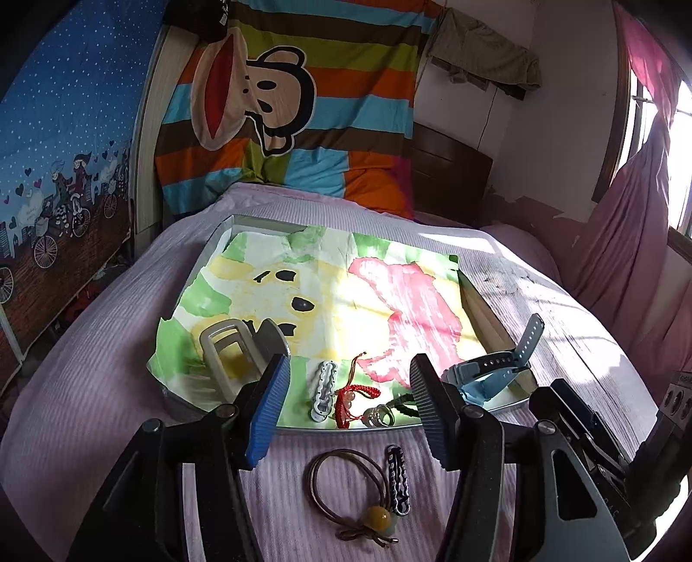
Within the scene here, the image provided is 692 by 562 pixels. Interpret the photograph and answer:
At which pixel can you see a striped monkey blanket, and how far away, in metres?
[281,108], 1.075 metres

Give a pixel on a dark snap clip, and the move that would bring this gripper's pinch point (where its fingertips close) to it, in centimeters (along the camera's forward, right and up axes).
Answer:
[398,480], offset (1.9, 3.6, -9.7)

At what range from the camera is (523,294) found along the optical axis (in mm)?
407

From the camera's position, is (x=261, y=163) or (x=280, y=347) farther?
(x=261, y=163)

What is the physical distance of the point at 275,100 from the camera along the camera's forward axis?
104.8cm

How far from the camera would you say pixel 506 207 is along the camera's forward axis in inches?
55.27

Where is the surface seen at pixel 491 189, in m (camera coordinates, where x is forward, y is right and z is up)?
(1.552, 1.000, 0.708)

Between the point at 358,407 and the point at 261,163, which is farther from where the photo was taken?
the point at 261,163

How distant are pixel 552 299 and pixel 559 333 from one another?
10.6 centimetres

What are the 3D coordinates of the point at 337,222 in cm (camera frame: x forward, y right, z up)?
(41.7, -1.7, 11.1)

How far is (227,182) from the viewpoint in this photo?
38.96 inches

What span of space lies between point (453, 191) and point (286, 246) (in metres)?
1.577

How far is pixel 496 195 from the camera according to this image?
4.919 ft

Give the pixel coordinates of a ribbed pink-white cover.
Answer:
(108,389)

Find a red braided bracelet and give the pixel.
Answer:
(350, 397)

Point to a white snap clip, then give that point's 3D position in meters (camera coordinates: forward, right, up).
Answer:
(323,389), at (0.193, -0.018, -0.074)

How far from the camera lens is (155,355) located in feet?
0.380

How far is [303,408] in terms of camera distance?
176 millimetres

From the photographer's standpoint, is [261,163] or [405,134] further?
[405,134]

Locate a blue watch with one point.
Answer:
(493, 371)

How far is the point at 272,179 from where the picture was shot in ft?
3.516

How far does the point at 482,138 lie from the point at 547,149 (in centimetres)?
47.5

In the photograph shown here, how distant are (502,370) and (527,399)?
0.207 ft
